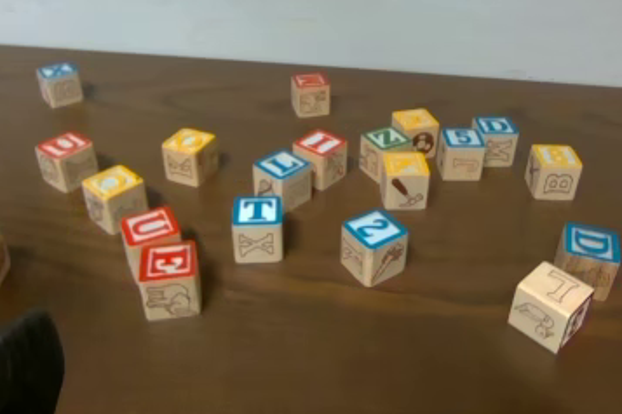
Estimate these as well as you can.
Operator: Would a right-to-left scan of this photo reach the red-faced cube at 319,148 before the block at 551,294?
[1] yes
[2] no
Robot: 2
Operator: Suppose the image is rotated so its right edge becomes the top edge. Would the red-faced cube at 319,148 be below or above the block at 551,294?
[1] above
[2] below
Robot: 2
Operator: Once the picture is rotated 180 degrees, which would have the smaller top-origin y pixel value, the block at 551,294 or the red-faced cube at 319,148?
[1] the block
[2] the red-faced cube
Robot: 1
